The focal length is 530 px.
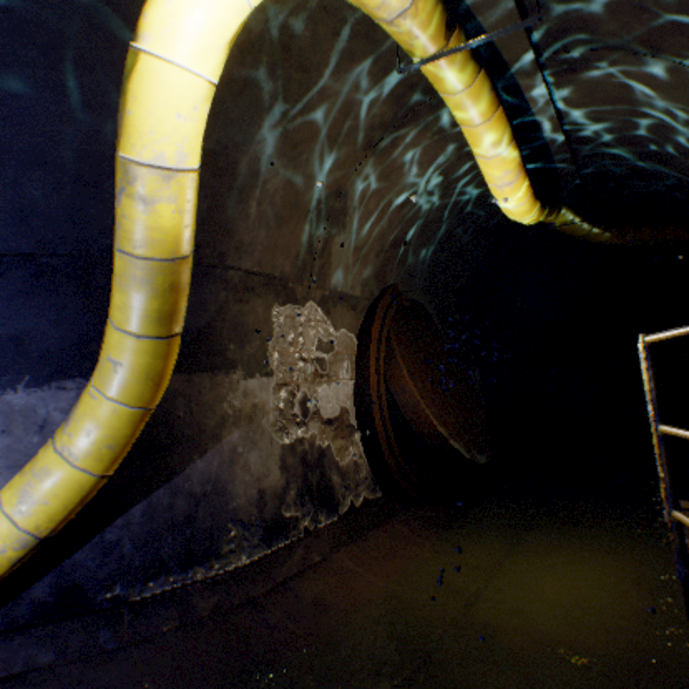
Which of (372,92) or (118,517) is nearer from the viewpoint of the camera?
(118,517)

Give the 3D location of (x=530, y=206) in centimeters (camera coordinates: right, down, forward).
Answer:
(209, -156, 586)

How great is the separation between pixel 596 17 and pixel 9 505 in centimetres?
521

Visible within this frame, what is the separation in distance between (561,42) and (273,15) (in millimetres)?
2431

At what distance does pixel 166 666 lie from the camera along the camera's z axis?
3661 millimetres

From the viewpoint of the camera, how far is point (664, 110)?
4.86m

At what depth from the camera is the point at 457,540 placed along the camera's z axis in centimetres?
647

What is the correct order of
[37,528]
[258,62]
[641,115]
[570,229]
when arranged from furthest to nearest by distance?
[570,229]
[641,115]
[258,62]
[37,528]

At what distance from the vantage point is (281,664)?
12.6ft

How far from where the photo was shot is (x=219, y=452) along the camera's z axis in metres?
4.51

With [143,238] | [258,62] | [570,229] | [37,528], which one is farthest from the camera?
[570,229]

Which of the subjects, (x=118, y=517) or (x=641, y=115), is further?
(x=641, y=115)

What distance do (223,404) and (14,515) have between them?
1717mm

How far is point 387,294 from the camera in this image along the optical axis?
280 inches

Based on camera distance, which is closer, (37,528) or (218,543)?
(37,528)

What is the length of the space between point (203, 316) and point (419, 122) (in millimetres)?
2954

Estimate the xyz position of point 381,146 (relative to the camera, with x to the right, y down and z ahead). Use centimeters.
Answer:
(38, -206, 540)

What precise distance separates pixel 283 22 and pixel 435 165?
2.97 meters

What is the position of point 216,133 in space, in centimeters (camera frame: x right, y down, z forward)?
(-100, -167, 414)

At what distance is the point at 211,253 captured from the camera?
451 centimetres

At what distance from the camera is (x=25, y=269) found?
3.80 m

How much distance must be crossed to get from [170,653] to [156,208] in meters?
2.99

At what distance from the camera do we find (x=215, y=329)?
457 cm
